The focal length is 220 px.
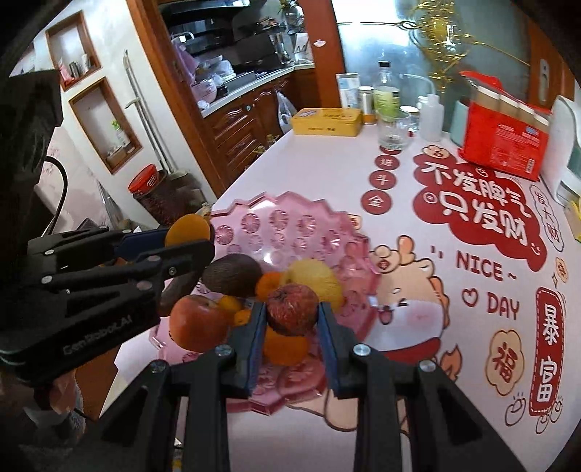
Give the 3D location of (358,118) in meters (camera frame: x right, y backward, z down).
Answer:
(0.179, -0.497, -0.348)

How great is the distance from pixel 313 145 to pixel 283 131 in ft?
4.539

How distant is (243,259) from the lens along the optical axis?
0.277 metres

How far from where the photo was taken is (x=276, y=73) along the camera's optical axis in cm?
143.9

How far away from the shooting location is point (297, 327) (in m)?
0.110

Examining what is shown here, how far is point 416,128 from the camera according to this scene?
1.548ft

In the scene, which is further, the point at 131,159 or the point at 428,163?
the point at 131,159

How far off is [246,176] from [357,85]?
0.438 meters

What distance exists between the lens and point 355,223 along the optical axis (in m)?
0.338

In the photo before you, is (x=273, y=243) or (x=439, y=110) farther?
(x=439, y=110)

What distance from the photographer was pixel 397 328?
0.759 ft

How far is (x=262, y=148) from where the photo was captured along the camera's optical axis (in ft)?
4.708

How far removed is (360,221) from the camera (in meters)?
0.338

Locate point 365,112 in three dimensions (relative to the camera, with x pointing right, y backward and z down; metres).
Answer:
(0.212, -0.520, -0.391)

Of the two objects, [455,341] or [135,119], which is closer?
[455,341]

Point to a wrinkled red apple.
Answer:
[292, 309]

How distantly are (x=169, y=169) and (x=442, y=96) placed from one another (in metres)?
1.467

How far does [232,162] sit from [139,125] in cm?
68.7
